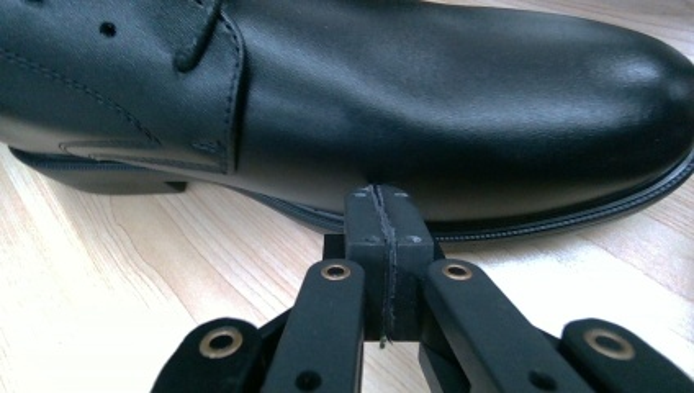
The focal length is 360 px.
Let me know the depth of the black shoe at column 369, row 99. [cm] Roughly 9.3 cm from the viewpoint.
How far off is point column 218, row 92 from whoever took this picture? [cm] 9.9 cm or so.
How much distance separates the camera from point column 434, row 249? [cm] About 8.3 cm.
Looking at this photo, what's the depth of point column 231, row 241? [cm] 16.0 cm or so.
Which is the more faraway one, point column 318, row 25 or point column 666, row 28? Point column 666, row 28, it's more distant.
Need depth of point column 514, row 185 from the camera. [cm] That's 9.2 cm.
What distance separates point column 401, row 115 from the camera? [cm] I'd estimate 9.2 cm.
How far is point column 231, row 241 to point column 318, row 25? [cm] Approximately 10.0 cm.
